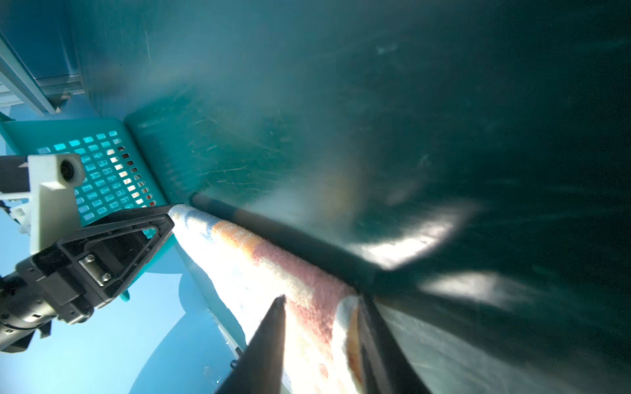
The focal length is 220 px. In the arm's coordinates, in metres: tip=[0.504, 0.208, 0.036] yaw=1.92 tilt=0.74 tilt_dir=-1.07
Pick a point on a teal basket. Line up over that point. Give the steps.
Teal basket: pixel (119, 185)
Where the gripper would land: (316, 308)
Error right in the image ≈ -0.340 m
Error up in the image ≈ -0.073 m (as if seen from straight overhead; perspective puts the point's pixel above the landing spot)
Image right, in the arm's axes = (cos(yaw), sin(yaw)) = (cos(1.92), sin(1.92)) = (-0.342, 0.940)
Image up, in the arm's axes = (-sin(yaw), cos(yaw)) = (-0.940, -0.342)
Move = error right × image right + error up × image up = -0.340 × (-0.342, 0.940) + (-0.073) × (-0.940, -0.342) = (0.185, -0.295) m
Goal = tip + move = (0.504, 0.208) + (0.185, -0.295) = (0.689, -0.087) m
Length of the move = √(0.185² + (-0.295)²) = 0.348 m
Lined up to begin with (within 0.02 m)? 0.348 ≥ 0.02, so no
